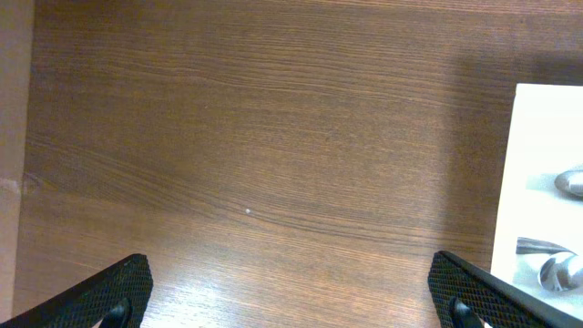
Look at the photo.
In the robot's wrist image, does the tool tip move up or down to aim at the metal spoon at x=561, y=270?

Down.

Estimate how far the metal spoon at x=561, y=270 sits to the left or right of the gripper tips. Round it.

Right by 28cm.

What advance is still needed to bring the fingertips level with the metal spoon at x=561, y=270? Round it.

15cm.

